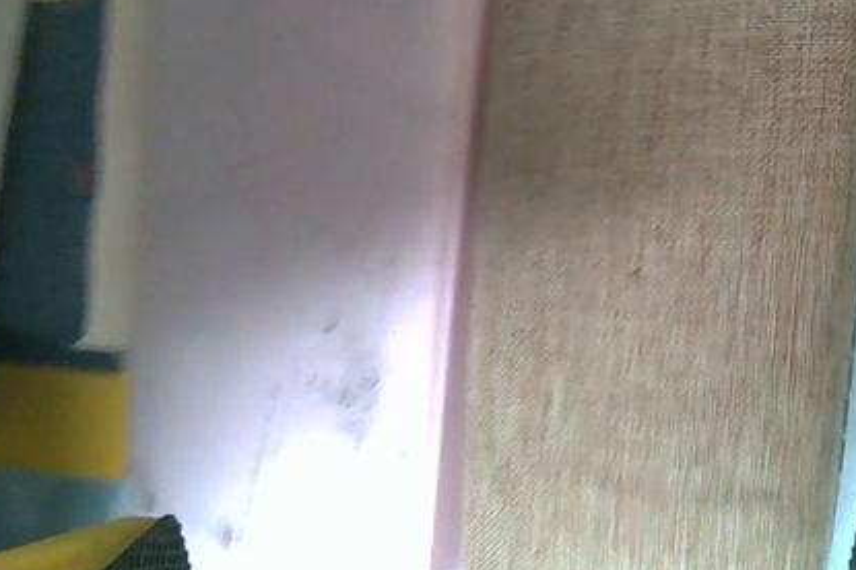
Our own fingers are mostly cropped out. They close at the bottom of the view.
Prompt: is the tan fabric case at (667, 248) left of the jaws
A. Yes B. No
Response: B

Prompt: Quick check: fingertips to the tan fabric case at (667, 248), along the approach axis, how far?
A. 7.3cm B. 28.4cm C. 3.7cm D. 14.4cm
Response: C

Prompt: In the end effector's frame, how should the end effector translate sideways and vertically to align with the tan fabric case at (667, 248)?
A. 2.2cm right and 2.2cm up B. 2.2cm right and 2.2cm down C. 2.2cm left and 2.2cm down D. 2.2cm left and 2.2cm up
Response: A

